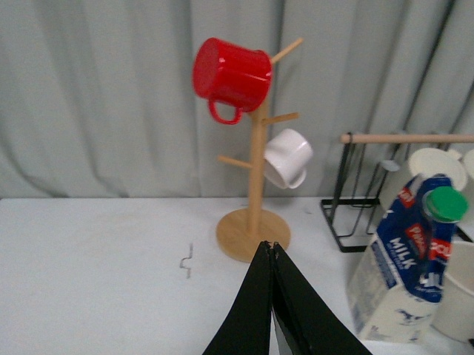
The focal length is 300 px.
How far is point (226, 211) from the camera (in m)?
0.562
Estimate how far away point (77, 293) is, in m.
0.406
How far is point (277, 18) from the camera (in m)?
0.404
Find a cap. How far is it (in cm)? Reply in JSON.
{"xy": [446, 205], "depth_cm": 25.4}
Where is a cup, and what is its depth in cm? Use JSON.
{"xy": [231, 73], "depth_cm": 31.3}
